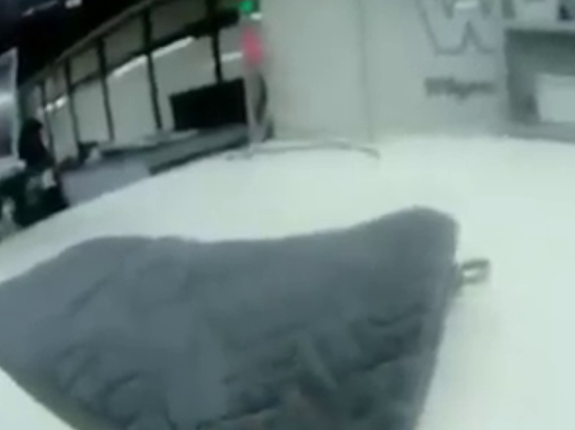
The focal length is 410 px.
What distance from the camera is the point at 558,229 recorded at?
1.048ft

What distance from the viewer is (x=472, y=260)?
255 millimetres

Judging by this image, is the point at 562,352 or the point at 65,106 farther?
the point at 65,106

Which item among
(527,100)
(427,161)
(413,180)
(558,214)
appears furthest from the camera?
(527,100)

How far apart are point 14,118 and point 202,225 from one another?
1.809 feet

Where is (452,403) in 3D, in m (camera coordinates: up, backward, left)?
(-0.076, -0.148, -0.068)

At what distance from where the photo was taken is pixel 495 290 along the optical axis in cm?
23.3

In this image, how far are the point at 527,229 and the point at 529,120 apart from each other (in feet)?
7.14

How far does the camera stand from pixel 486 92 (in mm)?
2416

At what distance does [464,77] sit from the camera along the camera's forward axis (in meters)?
2.47

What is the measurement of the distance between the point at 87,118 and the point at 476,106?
4.69 metres

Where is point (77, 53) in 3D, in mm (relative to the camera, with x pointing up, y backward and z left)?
(2276, -4791, 2827)

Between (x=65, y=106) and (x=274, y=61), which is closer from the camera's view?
(x=274, y=61)

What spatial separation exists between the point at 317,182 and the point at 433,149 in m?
0.35

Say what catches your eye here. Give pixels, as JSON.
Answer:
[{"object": "folded grey towel", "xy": [235, 350]}]

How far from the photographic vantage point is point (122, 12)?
4272 millimetres

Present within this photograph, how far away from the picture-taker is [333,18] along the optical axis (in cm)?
263.0

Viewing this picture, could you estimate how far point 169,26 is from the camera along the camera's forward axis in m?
4.12
